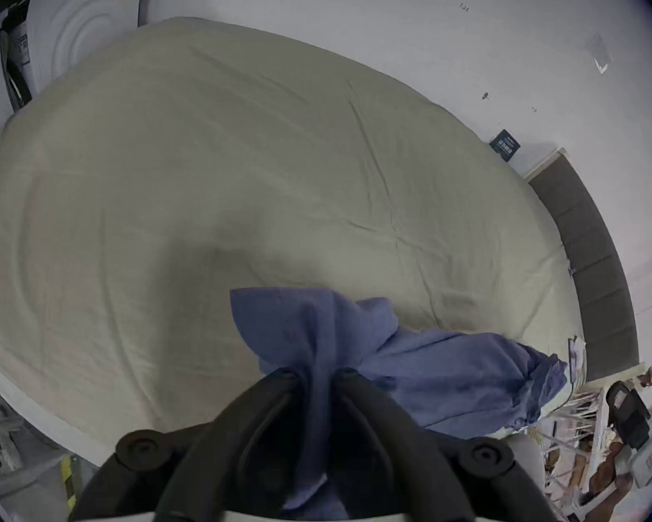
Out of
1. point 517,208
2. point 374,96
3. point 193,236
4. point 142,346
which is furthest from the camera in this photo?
point 517,208

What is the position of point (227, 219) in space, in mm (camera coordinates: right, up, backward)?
(-101, 43, -224)

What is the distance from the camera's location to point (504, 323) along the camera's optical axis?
346mm

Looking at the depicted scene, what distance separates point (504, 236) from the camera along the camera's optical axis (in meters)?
0.478

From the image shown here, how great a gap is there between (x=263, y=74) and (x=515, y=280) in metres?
0.714

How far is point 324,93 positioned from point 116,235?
0.465 m

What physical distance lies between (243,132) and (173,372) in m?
0.299

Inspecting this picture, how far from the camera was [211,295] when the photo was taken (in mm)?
190

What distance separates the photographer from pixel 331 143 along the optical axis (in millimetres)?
339

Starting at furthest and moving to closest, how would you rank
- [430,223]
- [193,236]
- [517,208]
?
[517,208], [430,223], [193,236]

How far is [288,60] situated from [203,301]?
0.625m

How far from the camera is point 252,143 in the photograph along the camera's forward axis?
277 mm

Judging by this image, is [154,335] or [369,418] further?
[154,335]

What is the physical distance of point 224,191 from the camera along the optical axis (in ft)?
0.766

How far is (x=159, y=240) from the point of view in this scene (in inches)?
7.36

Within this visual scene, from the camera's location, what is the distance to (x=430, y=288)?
0.297 m

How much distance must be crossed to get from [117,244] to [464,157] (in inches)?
31.90

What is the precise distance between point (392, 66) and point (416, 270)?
94.4 cm

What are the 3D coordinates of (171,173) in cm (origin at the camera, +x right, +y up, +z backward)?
(-17.5, 10.0, -21.6)

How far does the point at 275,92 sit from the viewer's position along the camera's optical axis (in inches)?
13.88

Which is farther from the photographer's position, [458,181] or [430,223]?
[458,181]

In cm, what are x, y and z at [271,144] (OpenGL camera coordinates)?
(-7.3, 16.0, -28.9)

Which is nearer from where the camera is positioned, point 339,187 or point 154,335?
point 154,335
